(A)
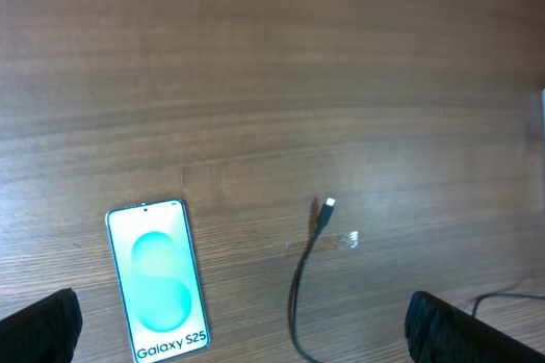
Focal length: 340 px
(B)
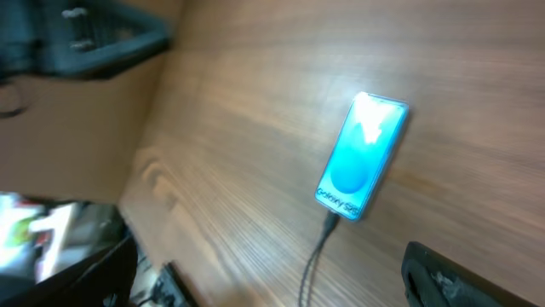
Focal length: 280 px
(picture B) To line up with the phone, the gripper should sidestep right.
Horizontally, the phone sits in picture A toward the left.
